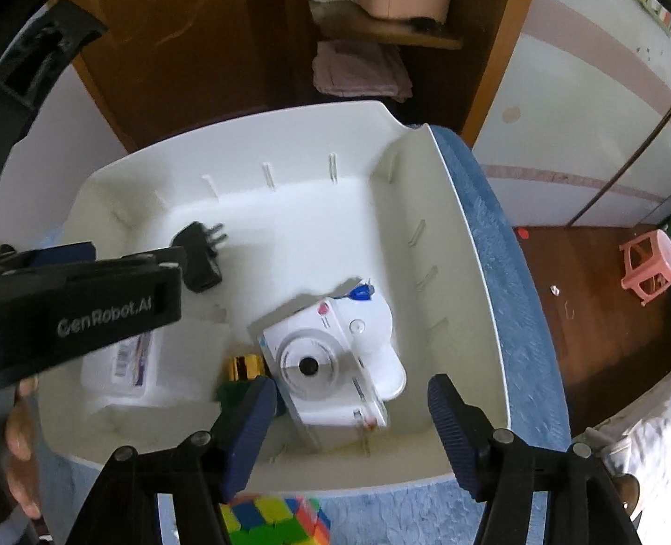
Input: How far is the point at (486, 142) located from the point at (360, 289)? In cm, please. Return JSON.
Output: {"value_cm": 62.7}
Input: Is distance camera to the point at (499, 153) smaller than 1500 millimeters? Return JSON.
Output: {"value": true}
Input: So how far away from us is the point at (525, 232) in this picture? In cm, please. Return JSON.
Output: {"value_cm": 99.7}
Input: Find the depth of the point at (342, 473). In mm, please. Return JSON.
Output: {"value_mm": 117}
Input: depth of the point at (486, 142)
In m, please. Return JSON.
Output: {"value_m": 0.590}
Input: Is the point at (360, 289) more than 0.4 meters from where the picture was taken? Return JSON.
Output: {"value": false}
